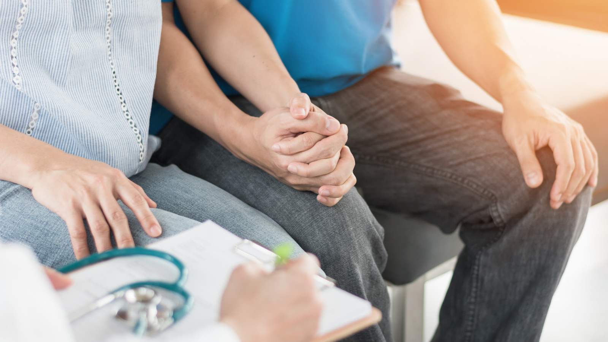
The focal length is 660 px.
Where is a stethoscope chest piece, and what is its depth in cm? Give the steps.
Location: (144, 311)
Opposite edges: (117, 296), (170, 325)
Size in the image = √((170 − 117)² + (325 − 296)²) = 60 px
Actual size ≈ 5.2 cm
Distance from the camera = focal length × actual size / size in the image = 660 × 5.2 / 60 = 57.2 cm
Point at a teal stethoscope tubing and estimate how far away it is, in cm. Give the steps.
Location: (143, 252)
Opposite edges: (59, 269), (193, 299)
Size in the image = √((193 − 59)² + (299 − 269)²) = 137 px
Actual size ≈ 12.8 cm
Distance from the camera = focal length × actual size / size in the image = 660 × 12.8 / 137 = 61.7 cm
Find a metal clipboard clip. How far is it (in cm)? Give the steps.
Location: (270, 260)
Opposite edges: (236, 245), (333, 287)
Size in the image = √((333 − 236)² + (287 − 245)²) = 106 px
Actual size ≈ 10.6 cm
Distance from the camera = focal length × actual size / size in the image = 660 × 10.6 / 106 = 66.0 cm
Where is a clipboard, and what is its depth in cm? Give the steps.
Location: (202, 287)
Opposite edges: (73, 279), (379, 313)
Size in the image = √((379 − 73)² + (313 − 279)²) = 308 px
Actual size ≈ 28.5 cm
Distance from the camera = focal length × actual size / size in the image = 660 × 28.5 / 308 = 61.1 cm
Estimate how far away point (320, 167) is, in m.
0.922
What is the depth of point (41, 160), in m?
0.787
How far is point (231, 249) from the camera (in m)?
0.664
